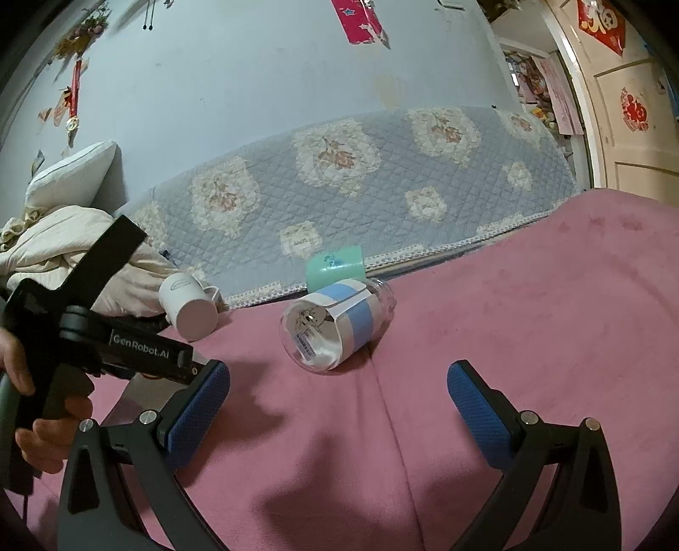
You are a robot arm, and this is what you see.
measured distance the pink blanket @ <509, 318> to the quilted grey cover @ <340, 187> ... 45.0 cm.
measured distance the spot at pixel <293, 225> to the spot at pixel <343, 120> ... 28.8 cm.
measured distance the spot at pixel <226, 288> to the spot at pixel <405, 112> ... 59.6 cm.
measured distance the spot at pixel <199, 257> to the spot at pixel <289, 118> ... 43.7 cm.
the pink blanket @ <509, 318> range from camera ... 21.5 cm.
